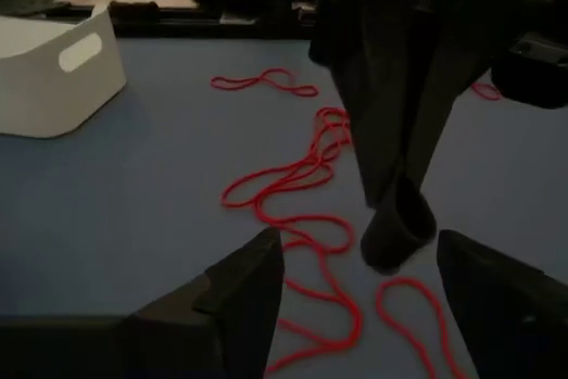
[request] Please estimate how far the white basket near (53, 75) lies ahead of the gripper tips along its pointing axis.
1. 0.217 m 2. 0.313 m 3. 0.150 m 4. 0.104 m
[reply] 1. 0.217 m
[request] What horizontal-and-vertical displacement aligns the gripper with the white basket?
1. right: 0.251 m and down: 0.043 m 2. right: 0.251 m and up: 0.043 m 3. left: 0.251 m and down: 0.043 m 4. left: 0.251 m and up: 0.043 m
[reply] 4. left: 0.251 m and up: 0.043 m
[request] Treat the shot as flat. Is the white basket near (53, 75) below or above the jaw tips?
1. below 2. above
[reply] 2. above
